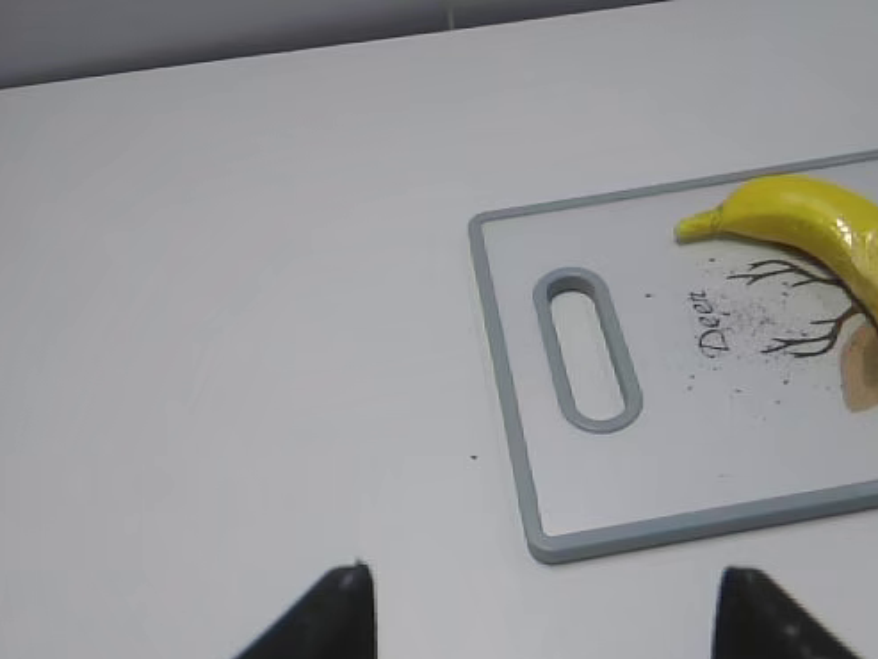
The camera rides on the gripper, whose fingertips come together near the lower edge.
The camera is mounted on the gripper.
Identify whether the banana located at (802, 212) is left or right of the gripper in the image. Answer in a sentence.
In this image, the banana located at (802, 212) sits on the gripper's right.
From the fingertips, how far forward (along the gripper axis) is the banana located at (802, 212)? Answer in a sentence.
Depth-wise, along the approach, the banana located at (802, 212) lies in front of the fingers by 14.1 in.
